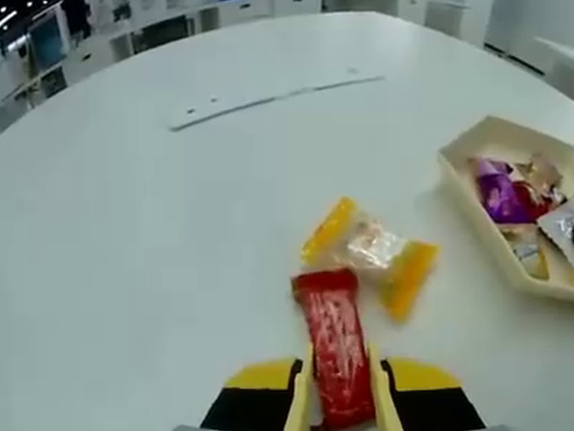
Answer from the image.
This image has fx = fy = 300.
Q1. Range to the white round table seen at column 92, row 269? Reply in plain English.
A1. From the lens, the white round table seen at column 92, row 269 is about 19.2 centimeters away.

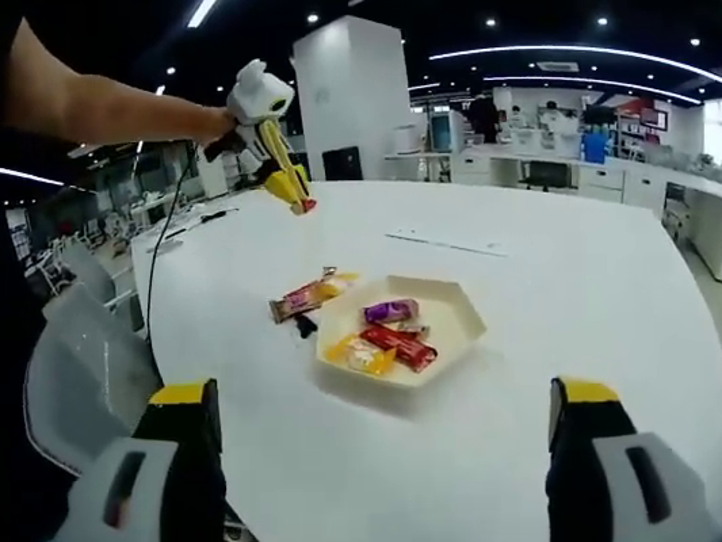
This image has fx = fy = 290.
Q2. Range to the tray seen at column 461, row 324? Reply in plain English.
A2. From the lens, the tray seen at column 461, row 324 is about 35.1 centimeters away.

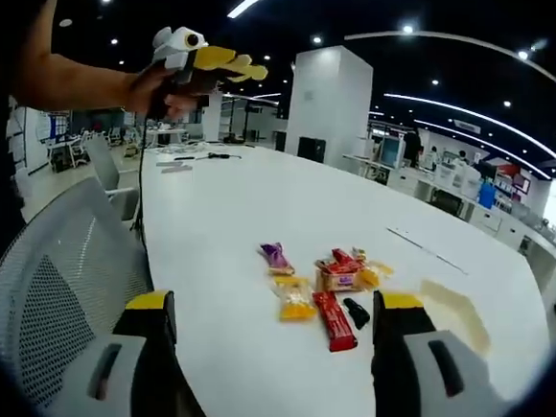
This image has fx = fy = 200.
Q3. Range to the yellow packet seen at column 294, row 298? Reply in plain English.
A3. From the lens, the yellow packet seen at column 294, row 298 is about 24.7 centimeters away.

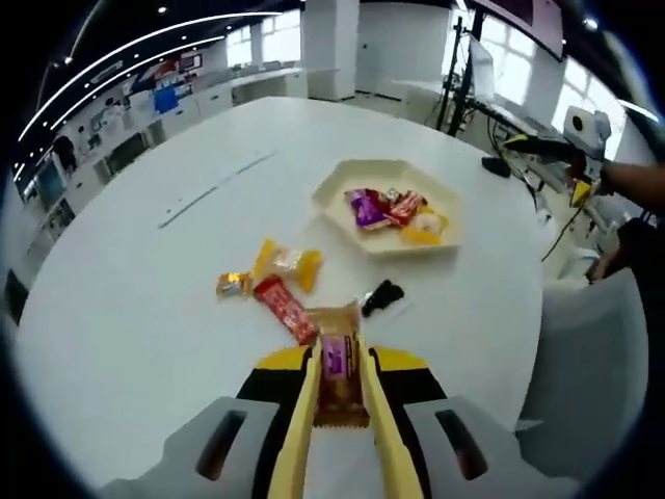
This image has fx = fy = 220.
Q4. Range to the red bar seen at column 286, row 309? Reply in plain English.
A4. From the lens, the red bar seen at column 286, row 309 is about 20.2 centimeters away.

